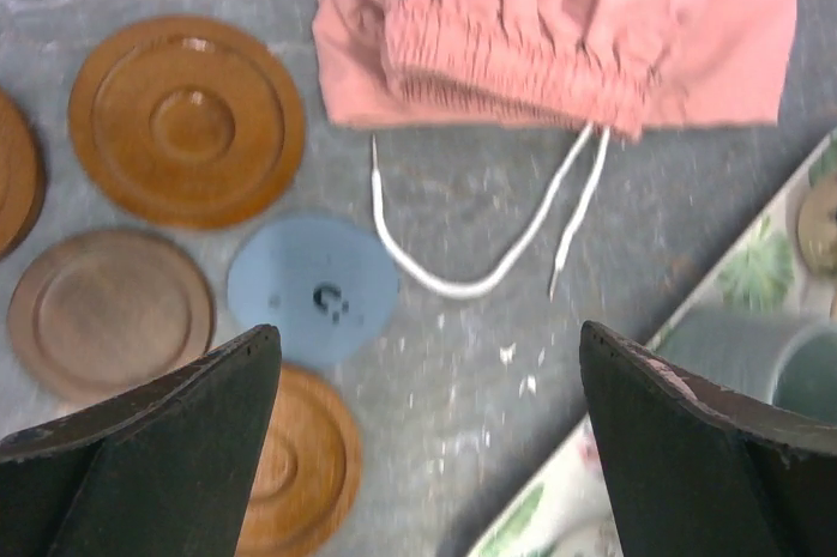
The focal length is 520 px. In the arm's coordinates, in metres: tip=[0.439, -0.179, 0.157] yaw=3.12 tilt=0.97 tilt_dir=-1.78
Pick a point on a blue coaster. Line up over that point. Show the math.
Blue coaster: pixel (314, 284)
Going straight down, the gripper lands at: (362, 319)
Error right in the image ≈ -0.025 m
Error up in the image ≈ 0.019 m
Image right, in the arm's axes = (cos(yaw), sin(yaw)) = (cos(3.12), sin(3.12)) = (-1.000, 0.022)
Image up, in the arm's axes = (-sin(yaw), cos(yaw)) = (-0.022, -1.000)
Move = error right · image right + error up · image up = -0.025 · (-1.000, 0.022) + 0.019 · (-0.022, -1.000) = (0.025, -0.020) m
Target = tip + move = (0.439, -0.179) + (0.025, -0.020) = (0.464, -0.199) m
Distance to move = √(0.025² + (-0.020)²) = 0.032 m
Lined up before moving (within 0.02 m)? 0.032 ≥ 0.02, so no
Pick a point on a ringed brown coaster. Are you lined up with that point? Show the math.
Ringed brown coaster: pixel (187, 120)
Going straight down, the gripper lands at: (362, 319)
Error right in the image ≈ -0.089 m
Error up in the image ≈ 0.102 m
Image right, in the arm's axes = (cos(yaw), sin(yaw)) = (cos(3.12), sin(3.12)) = (-1.000, 0.022)
Image up, in the arm's axes = (-sin(yaw), cos(yaw)) = (-0.022, -1.000)
Move = error right · image right + error up · image up = -0.089 · (-1.000, 0.022) + 0.102 · (-0.022, -1.000) = (0.087, -0.104) m
Target = tip + move = (0.439, -0.179) + (0.087, -0.104) = (0.526, -0.283) m
Distance to move = √(0.087² + (-0.104)²) = 0.136 m
Lined up (within 0.02 m)? 0.136 ≥ 0.02, so no
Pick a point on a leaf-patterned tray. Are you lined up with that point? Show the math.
Leaf-patterned tray: pixel (759, 282)
Going straight down, the gripper lands at: (362, 319)
Error right in the image ≈ 0.280 m
Error up in the image ≈ 0.022 m
Image right, in the arm's axes = (cos(yaw), sin(yaw)) = (cos(3.12), sin(3.12)) = (-1.000, 0.022)
Image up, in the arm's axes = (-sin(yaw), cos(yaw)) = (-0.022, -1.000)
Move = error right · image right + error up · image up = 0.280 · (-1.000, 0.022) + 0.022 · (-0.022, -1.000) = (-0.280, -0.016) m
Target = tip + move = (0.439, -0.179) + (-0.280, -0.016) = (0.159, -0.195) m
Distance to move = √((-0.280)² + (-0.016)²) = 0.280 m
Lined up (within 0.02 m)? 0.280 ≥ 0.02, so no
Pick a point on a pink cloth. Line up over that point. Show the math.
Pink cloth: pixel (628, 56)
Going straight down, the gripper lands at: (362, 319)
Error right in the image ≈ 0.136 m
Error up in the image ≈ 0.141 m
Image right, in the arm's axes = (cos(yaw), sin(yaw)) = (cos(3.12), sin(3.12)) = (-1.000, 0.022)
Image up, in the arm's axes = (-sin(yaw), cos(yaw)) = (-0.022, -1.000)
Move = error right · image right + error up · image up = 0.136 · (-1.000, 0.022) + 0.141 · (-0.022, -1.000) = (-0.139, -0.138) m
Target = tip + move = (0.439, -0.179) + (-0.139, -0.138) = (0.300, -0.317) m
Distance to move = √((-0.139)² + (-0.138)²) = 0.196 m
Lined up before moving (within 0.02 m)? 0.196 ≥ 0.02, so no
